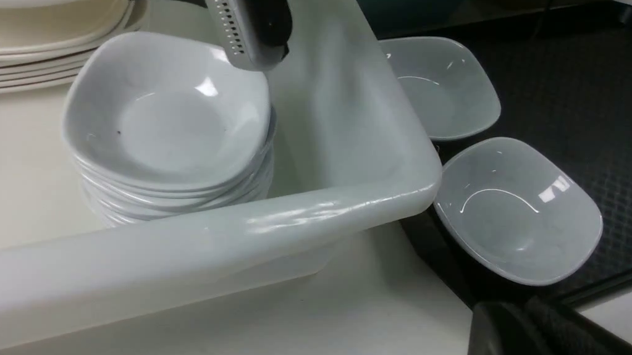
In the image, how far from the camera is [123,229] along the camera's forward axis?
265mm

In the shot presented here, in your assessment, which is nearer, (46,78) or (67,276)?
(67,276)

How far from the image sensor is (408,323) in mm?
417

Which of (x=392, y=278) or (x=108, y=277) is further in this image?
(x=392, y=278)

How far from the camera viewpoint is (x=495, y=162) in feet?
1.624

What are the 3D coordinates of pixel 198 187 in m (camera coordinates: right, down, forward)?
(-0.072, 0.006, 0.336)

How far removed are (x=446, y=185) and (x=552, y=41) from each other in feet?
0.883

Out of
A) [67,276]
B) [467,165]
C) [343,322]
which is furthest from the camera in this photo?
[467,165]

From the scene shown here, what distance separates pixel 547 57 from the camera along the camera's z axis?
62.0 cm

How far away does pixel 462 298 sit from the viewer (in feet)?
1.386

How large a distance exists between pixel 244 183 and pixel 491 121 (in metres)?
0.261

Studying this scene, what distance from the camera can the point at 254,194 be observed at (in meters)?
0.376

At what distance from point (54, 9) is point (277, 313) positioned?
1.012ft

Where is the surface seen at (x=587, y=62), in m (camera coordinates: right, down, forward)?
(0.295, -0.126, 0.626)

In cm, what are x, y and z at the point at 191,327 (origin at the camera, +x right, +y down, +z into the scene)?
(-8.9, 10.7, 39.1)

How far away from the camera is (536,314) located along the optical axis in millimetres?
108

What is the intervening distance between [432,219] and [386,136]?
130 millimetres

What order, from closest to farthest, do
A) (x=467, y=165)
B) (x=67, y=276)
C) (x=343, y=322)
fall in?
(x=67, y=276) < (x=343, y=322) < (x=467, y=165)

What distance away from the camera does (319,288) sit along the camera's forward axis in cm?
42.4

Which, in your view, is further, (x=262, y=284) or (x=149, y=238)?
(x=262, y=284)

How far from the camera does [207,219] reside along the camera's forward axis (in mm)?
276

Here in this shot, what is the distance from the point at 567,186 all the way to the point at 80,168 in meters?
0.383

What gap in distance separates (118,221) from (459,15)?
0.448m
